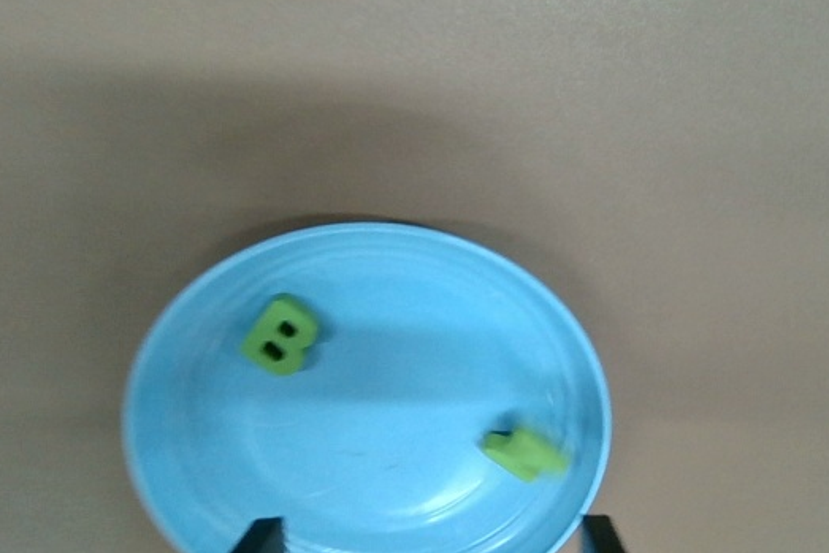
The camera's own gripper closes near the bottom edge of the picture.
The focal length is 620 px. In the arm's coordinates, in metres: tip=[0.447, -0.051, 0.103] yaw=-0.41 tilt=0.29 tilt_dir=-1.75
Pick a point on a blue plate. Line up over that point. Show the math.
Blue plate: at (446, 347)
Spot straight below the gripper: (426, 356)
Gap right in the picture ≈ 0.008 m
Gap up in the picture ≈ 0.004 m
Picture right, in the arm's axes = (cos(yaw), sin(yaw)) = (cos(-0.41), sin(-0.41)) = (0.917, -0.399)
Picture up, in the arm's axes = (-sin(yaw), cos(yaw)) = (0.399, 0.917)
Move = gap right · picture right + gap up · picture up = 0.008 · (0.917, -0.399) + 0.004 · (0.399, 0.917) = (0.009, 0.000) m
New position = tip + move = (0.447, -0.051) + (0.009, 0.000) = (0.456, -0.051) m
Distance to move = √(0.009² + 0.000²) = 0.009 m
Already lined up (within 0.02 m)? 0.009 < 0.02, so yes
